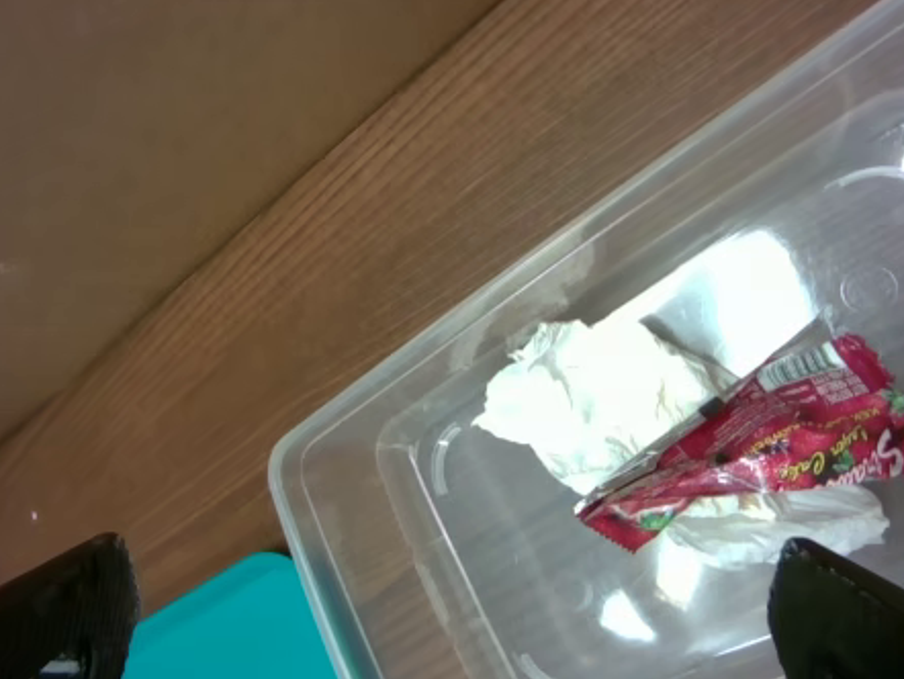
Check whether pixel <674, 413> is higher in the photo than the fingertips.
Yes
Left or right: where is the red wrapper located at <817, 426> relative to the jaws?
Right
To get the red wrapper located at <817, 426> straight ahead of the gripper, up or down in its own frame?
Down
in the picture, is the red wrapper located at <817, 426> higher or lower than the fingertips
Higher
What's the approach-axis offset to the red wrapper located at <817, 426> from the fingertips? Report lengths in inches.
5.5 in
